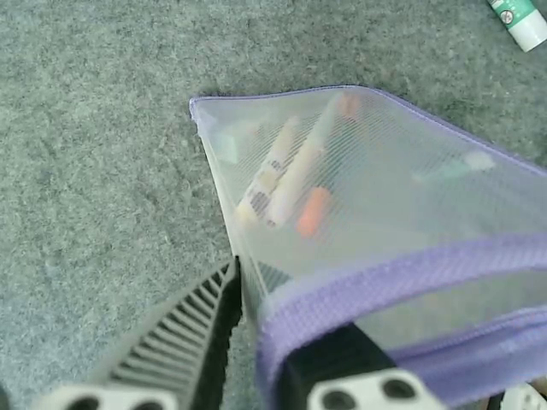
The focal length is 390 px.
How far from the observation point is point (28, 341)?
26.4 centimetres

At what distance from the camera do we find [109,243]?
268 millimetres

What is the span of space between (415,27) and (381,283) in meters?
0.250

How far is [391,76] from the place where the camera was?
0.914 feet

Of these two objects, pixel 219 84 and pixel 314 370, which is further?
pixel 219 84

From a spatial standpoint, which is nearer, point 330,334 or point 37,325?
point 330,334

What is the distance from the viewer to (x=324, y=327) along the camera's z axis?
0.093m

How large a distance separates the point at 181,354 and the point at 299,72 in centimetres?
23.2

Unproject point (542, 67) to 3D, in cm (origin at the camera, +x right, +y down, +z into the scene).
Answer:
(19.9, -10.2, 28.4)

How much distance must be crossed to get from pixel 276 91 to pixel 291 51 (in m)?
0.031

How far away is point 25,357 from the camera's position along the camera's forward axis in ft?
0.866

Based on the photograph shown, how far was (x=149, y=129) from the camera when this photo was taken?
271 millimetres

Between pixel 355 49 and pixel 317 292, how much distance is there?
0.231 metres

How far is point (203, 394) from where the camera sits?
0.081 meters

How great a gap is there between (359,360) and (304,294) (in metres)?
0.019

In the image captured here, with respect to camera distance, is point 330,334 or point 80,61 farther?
point 80,61

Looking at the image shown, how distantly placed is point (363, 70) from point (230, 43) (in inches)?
3.82

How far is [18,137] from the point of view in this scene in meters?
0.266

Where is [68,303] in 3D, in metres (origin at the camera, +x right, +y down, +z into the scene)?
(-0.140, 0.067, 0.266)

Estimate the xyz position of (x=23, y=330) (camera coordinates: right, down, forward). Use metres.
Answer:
(-0.170, 0.085, 0.264)

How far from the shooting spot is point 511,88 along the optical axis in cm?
28.3
